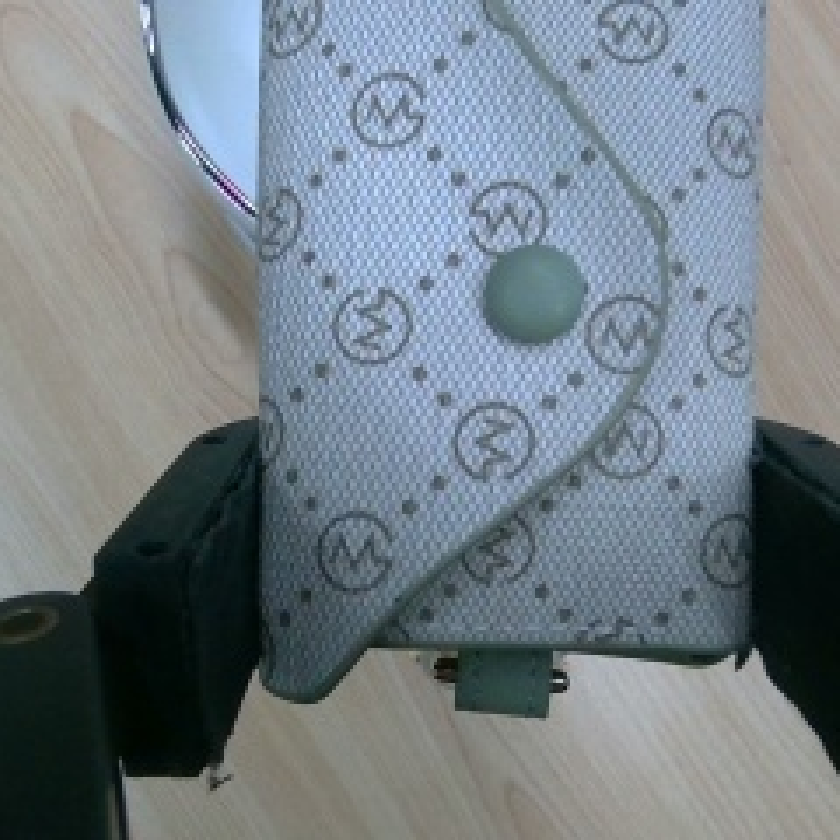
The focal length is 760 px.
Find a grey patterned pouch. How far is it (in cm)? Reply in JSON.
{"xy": [509, 467], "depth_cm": 7.5}
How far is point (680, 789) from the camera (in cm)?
26.6
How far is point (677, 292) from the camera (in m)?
0.077
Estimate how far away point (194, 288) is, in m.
0.254
